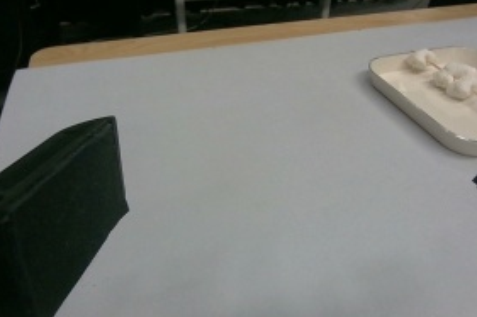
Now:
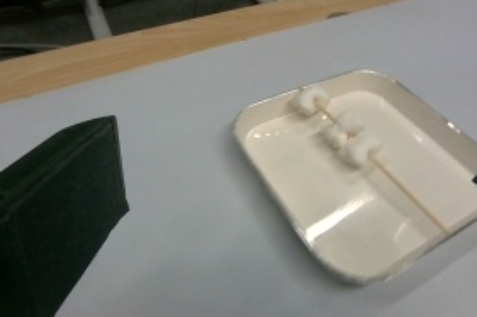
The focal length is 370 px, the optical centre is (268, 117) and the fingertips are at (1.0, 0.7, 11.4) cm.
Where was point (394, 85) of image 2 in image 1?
out of view
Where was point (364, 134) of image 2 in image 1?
[466, 77]
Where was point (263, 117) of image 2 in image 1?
[387, 69]
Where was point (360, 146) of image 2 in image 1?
[465, 82]
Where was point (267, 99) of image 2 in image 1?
[389, 56]
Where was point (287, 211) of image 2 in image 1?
[423, 111]
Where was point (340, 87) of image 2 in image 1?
[442, 57]
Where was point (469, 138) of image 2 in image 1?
out of view
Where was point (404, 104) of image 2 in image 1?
out of view
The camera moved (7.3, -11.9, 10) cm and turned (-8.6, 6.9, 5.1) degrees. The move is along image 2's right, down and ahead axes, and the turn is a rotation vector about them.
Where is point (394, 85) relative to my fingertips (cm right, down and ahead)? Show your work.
In image 1: out of view, so can't triangulate
Depth by eye ≈ 31.1 cm
Right of the camera = (x − centre x) × depth ÷ focal length = (394 − 268) × 31.1 ÷ 370 = 10.6 cm
Down from the camera = (y − centre y) × depth ÷ focal length = (85 − 117) × 31.1 ÷ 370 = -2.7 cm
From the fingertips = (right, down, depth) − fingertips = (10.6, -2.7, 31.1) − (1.0, 0.7, 11.4) = (9.6, -3.4, 19.7) cm
Would closing now pinch that exact spot? no
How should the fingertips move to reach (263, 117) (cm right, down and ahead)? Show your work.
In image 1: (387, 69)
Lens distortion: small
With the camera's turn undone = (387, 69) rotated by (8.6, -6.9, -5.1) degrees = (335, 5)
Parallax in y = 5 − 117 = -112 px
Pixels from centre = 5 − 117 = -112 px
Depth = (focal length × move down − pixels from centre × move ahead) ÷ parallax = (370 × (-11.9) − (-112) × 10) ÷ (-112) = (-4403 − (-1120)) ÷ (-112) = -3283 ÷ (-112) = 29.3 cm
Right of the camera = (x − centre x) × depth ÷ focal length = (263 − 268) × 29.3 ÷ 370 = -0.4 cm
Down from the camera = (y − centre y) × depth ÷ focal length = (117 − 117) × 29.3 ÷ 370 = 0.0 cm
From the fingertips = (right, down, depth) − fingertips = (-0.4, 0.0, 29.3) − (1.0, 0.7, 11.4) = (-1.4, -0.7, 17.9) cm
Would closing now pinch that exact spot? no
